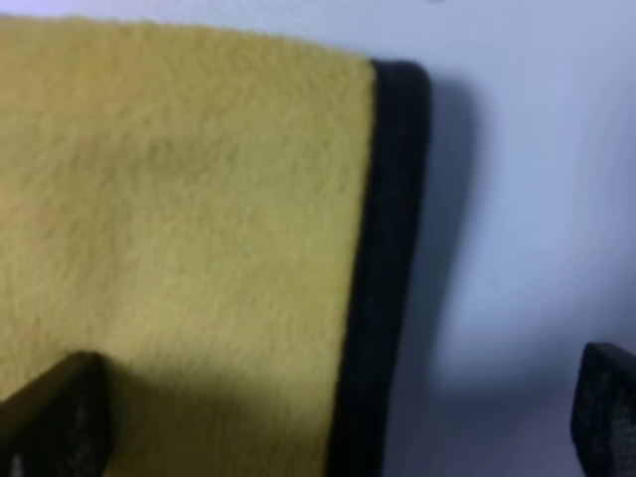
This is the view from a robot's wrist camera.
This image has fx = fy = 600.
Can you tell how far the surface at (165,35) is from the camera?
3.9 inches
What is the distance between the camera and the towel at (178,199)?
4.0 inches
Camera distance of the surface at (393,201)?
4.1 inches
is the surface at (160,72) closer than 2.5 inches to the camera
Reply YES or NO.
NO
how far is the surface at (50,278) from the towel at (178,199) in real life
1.0 inches
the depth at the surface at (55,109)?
3.8 inches
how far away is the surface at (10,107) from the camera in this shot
3.8 inches
